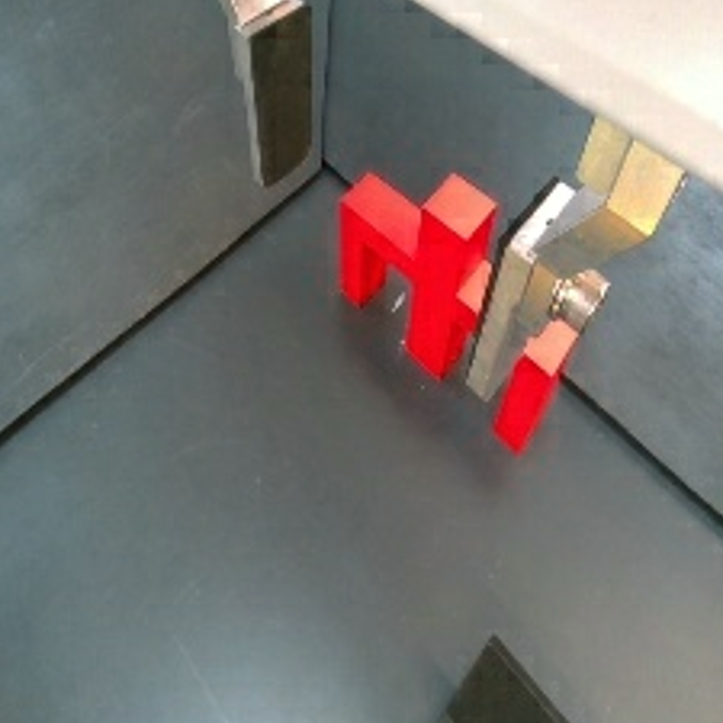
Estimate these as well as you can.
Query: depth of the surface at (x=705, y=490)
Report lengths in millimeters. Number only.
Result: 305
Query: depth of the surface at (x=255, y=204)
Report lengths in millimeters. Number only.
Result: 402
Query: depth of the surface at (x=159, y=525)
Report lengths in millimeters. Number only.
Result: 297
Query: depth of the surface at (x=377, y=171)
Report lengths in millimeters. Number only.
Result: 419
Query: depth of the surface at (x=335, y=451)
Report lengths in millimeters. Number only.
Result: 323
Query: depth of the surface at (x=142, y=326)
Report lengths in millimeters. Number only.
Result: 362
